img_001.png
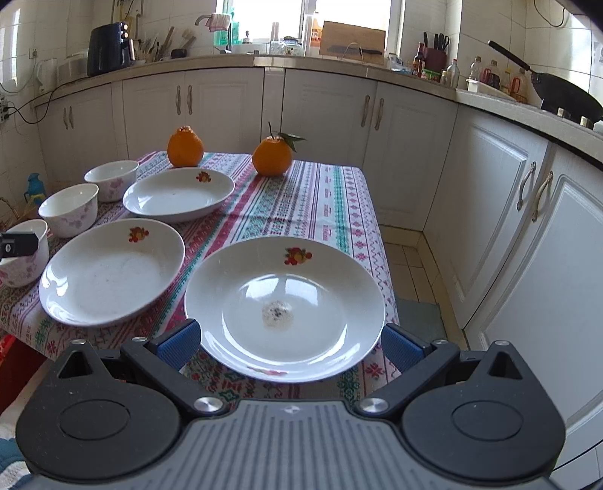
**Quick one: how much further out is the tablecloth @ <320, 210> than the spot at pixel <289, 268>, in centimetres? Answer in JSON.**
{"value_cm": 13.8}

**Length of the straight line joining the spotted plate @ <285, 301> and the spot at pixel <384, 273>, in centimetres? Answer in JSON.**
{"value_cm": 13.8}

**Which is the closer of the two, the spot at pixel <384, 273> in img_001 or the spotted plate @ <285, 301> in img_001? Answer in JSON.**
{"value": "spotted plate @ <285, 301> in img_001"}

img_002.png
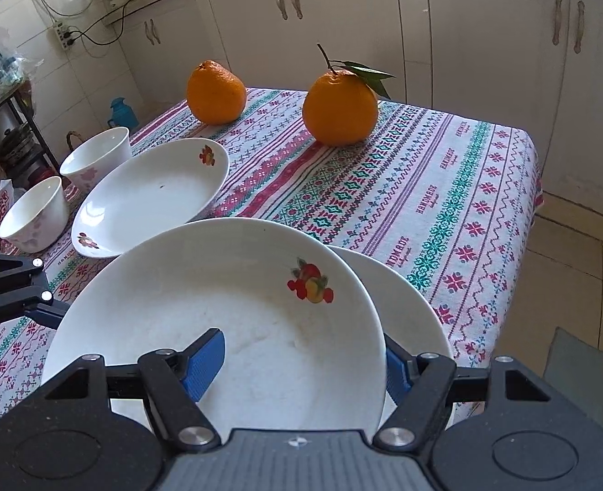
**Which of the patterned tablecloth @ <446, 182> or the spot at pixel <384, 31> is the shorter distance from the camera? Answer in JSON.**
{"value": "patterned tablecloth @ <446, 182>"}

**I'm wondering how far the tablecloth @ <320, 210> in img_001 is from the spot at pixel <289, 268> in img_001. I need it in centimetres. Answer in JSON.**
{"value_cm": 17.2}

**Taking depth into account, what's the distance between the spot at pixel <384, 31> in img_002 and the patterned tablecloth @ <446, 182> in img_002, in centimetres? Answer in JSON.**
{"value_cm": 79.0}

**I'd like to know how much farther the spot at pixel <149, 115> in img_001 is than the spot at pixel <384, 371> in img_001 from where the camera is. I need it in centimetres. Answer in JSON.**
{"value_cm": 90.4}

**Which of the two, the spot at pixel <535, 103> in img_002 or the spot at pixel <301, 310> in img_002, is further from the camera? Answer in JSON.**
{"value": "spot at pixel <535, 103> in img_002"}

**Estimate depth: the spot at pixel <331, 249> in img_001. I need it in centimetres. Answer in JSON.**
{"value_cm": 31.4}

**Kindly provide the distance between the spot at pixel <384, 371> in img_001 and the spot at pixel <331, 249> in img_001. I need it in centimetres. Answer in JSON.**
{"value_cm": 14.5}

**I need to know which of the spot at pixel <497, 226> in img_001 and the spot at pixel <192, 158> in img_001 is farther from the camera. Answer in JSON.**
{"value": "spot at pixel <497, 226> in img_001"}

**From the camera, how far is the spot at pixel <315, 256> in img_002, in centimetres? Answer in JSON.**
{"value_cm": 15.8}

